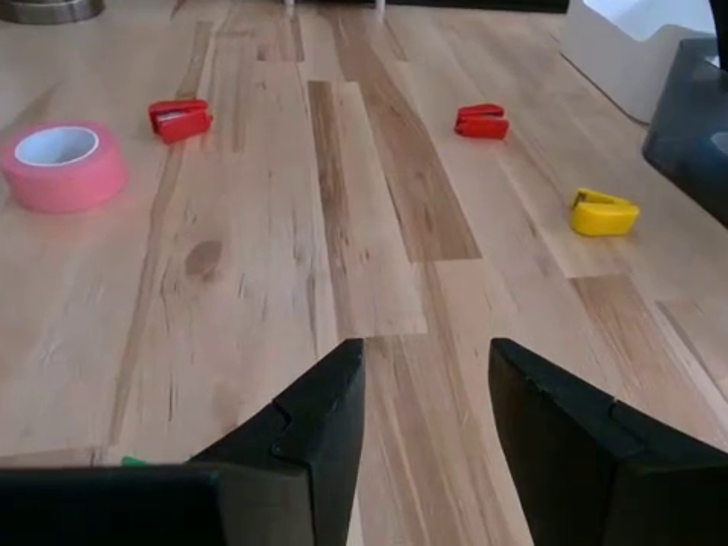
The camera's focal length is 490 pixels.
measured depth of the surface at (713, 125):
33 centimeters
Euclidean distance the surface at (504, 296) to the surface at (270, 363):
13 centimeters
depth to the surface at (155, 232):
28 centimeters
